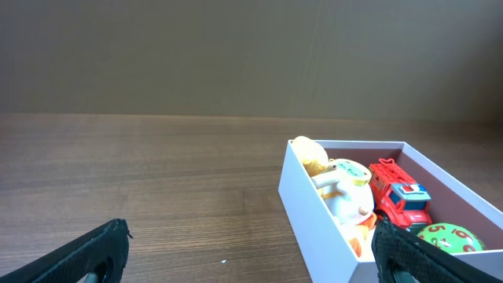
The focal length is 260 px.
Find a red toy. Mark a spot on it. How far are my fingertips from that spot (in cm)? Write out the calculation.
Where the fingertips would meet: at (250, 232), depth ≈ 9.5 cm
Red toy: at (402, 197), depth ≈ 30.7 cm
Ahead = object depth - fingertip depth = 30.7 - 9.5 = 21.2 cm
Right of the fingertips ≈ 18.3 cm
Down from the fingertips ≈ 3.4 cm
Straight-line distance = √(ahead² + right² + down²) = √(21.2² + 18.3² + 3.4²) = 28.2 cm
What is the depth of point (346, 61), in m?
0.61
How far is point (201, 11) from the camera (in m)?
0.50
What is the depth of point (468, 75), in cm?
70.2
